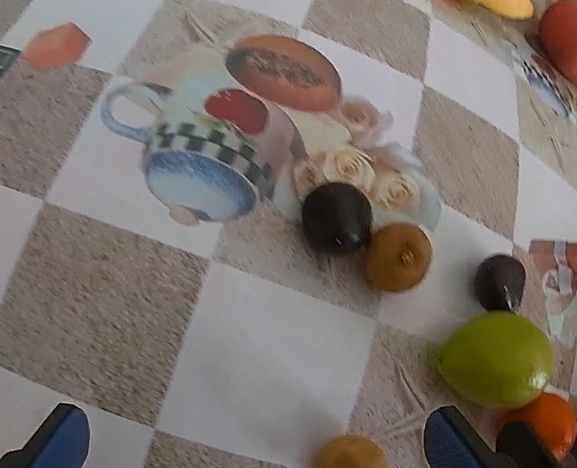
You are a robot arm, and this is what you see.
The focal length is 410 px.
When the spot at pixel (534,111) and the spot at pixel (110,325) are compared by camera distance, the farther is the spot at pixel (534,111).
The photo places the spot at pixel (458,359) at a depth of 13.6 cm.
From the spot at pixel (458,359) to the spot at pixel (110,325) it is 12.3 cm.
